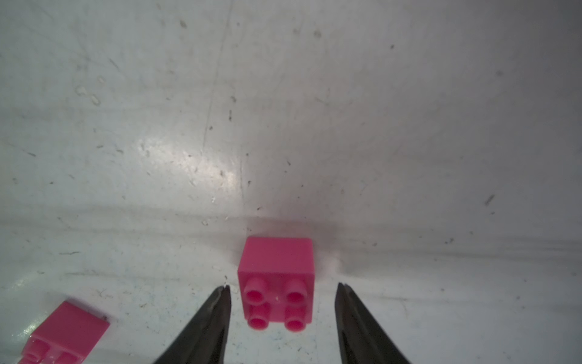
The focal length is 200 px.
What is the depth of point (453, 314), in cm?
11.5
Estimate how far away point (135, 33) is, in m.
0.067
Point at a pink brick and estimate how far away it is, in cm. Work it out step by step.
Position in the image: (276, 284)
Opposite edges: (239, 283), (314, 285)
Span in the image = sqrt((314 - 239)**2 + (285 - 283)**2) = 75 px
Physical span ~ 3.0 cm
Depth = focal length * physical span / span in the image = 200 * 3.0 / 75 = 8.0 cm
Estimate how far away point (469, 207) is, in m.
0.087
